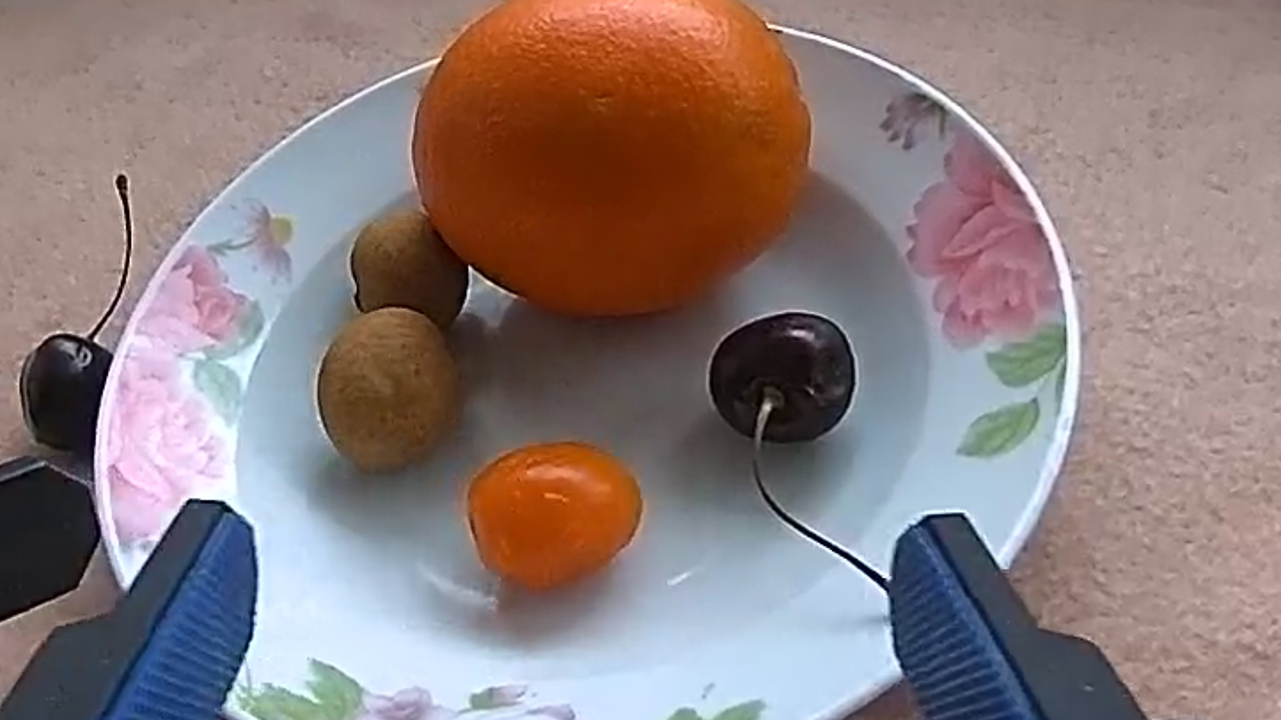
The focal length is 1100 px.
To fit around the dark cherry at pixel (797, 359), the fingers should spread 2.5 cm.
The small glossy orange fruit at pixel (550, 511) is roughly 2.8 cm across.
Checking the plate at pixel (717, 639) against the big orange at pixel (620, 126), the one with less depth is the plate.
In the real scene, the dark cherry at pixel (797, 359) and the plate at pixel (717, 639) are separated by 5.0 cm, point to point.
